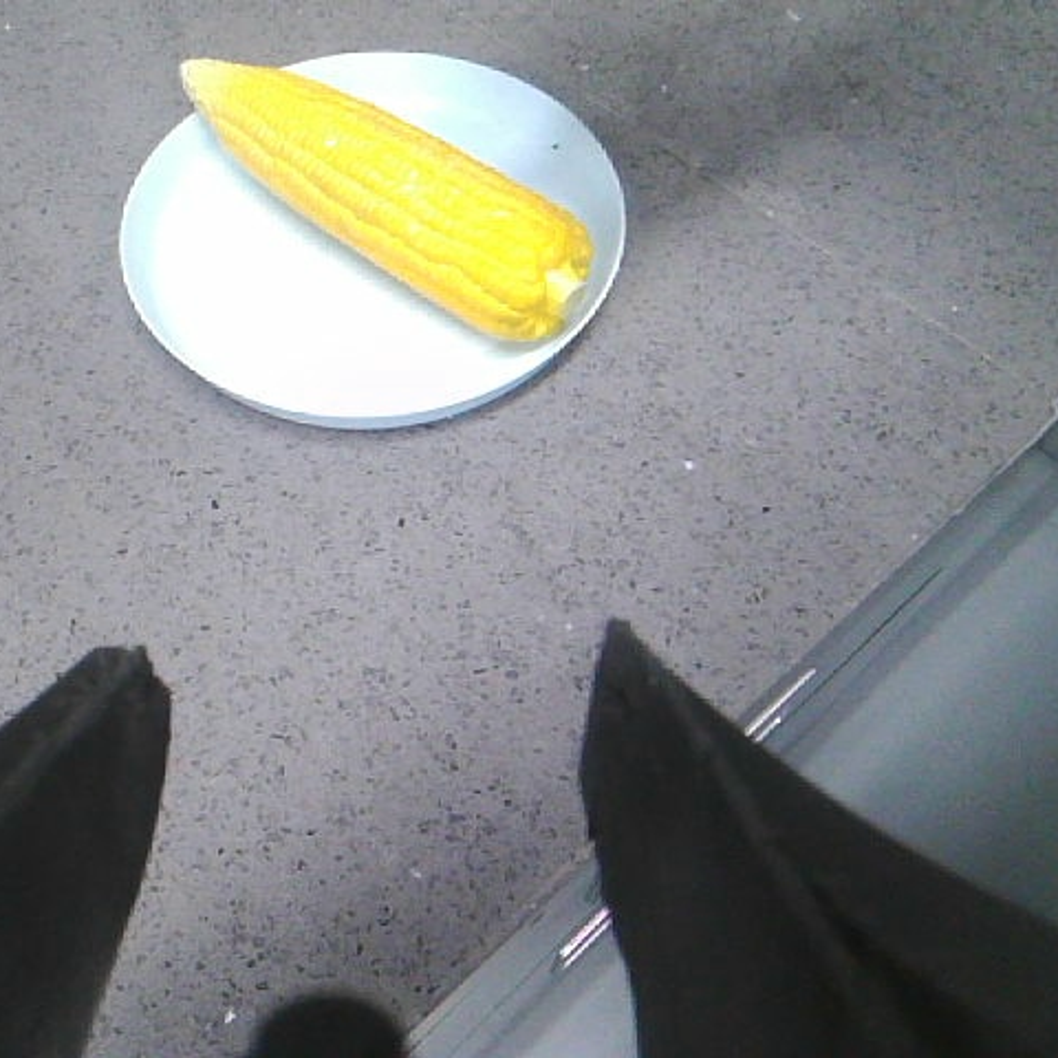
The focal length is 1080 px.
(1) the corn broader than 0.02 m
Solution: Yes
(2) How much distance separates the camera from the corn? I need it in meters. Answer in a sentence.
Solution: The camera is 0.362 m from the corn.
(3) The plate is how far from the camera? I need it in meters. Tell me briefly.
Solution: Depth: 0.399 m.
